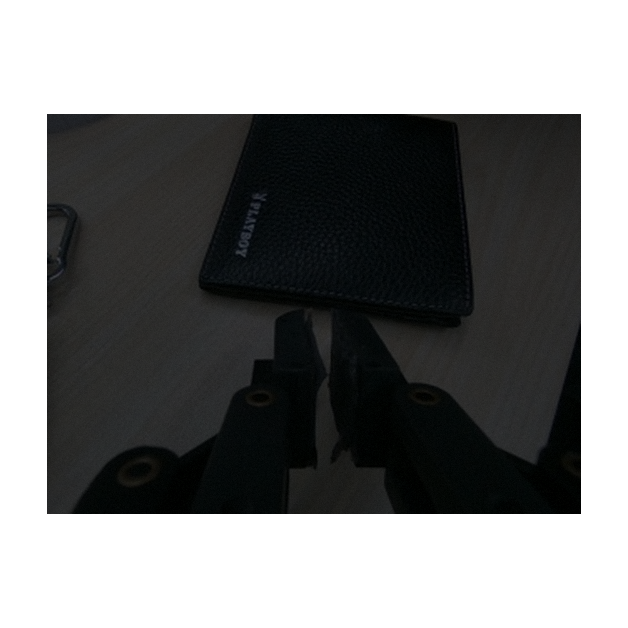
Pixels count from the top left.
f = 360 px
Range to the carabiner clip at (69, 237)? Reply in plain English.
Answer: It's roughly 139 millimeters from the lens.
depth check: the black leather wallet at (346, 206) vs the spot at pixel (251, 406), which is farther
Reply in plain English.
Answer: The black leather wallet at (346, 206) is more distant.
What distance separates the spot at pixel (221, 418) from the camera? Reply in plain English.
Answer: Roughly 112 millimeters from the viewpoint.
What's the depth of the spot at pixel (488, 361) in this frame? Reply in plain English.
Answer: It's about 134 millimeters away.
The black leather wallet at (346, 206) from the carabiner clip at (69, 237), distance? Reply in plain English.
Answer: Somewhere around 114 millimeters.
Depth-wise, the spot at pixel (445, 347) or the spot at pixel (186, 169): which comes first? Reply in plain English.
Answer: The spot at pixel (445, 347) is nearer.
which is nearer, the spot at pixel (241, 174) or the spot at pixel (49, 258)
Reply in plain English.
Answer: That would be the spot at pixel (49, 258).
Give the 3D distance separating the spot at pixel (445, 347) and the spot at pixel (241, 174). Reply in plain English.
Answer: Somewhere around 111 millimeters.
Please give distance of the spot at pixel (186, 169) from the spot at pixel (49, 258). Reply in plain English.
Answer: My estimate is 76 millimeters.
